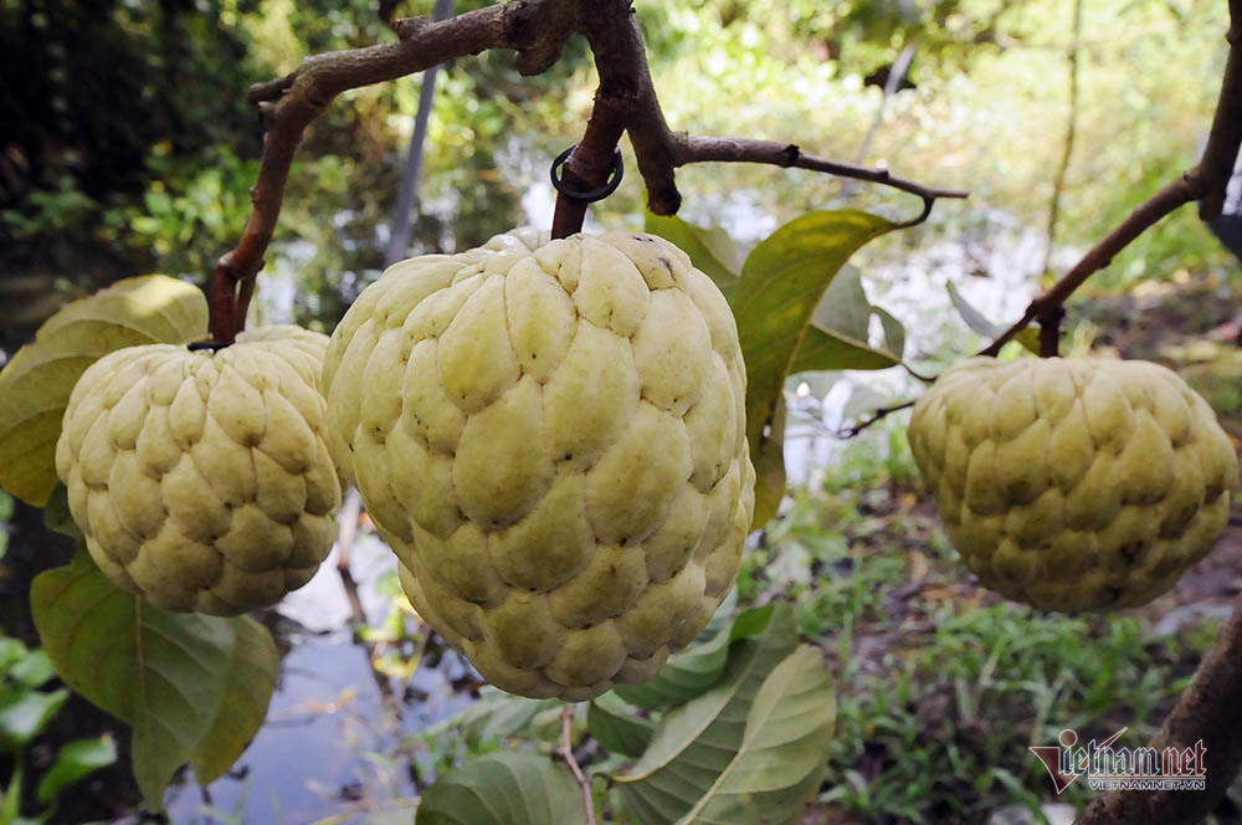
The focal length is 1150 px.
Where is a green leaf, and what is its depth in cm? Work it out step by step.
Pixel: (788, 322)
Endpoints: (755, 523), (815, 213)
Apparent span = sqrt((815 - 755)^2 + (523 - 213)^2) = 316 px
Actual span: about 11.5 cm
Depth = focal length * actual span / apparent span = 1150 * 11.5 / 316 = 41.9 cm
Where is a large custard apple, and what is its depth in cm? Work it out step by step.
Pixel: (552, 450)
Endpoints: (473, 252), (637, 681)
Apparent span = sqrt((637 - 473)^2 + (681 - 252)^2) = 459 px
Actual span: about 11.3 cm
Depth = focal length * actual span / apparent span = 1150 * 11.3 / 459 = 28.3 cm
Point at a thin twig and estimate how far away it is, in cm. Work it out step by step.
Pixel: (785, 159)
Endpoints: (643, 172), (966, 191)
Apparent span = sqrt((966 - 643)^2 + (191 - 172)^2) = 324 px
Actual span: about 9.8 cm
Depth = focal length * actual span / apparent span = 1150 * 9.8 / 324 = 34.8 cm
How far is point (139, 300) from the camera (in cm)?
44.0
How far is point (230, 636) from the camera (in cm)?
46.1
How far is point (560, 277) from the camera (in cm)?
28.6
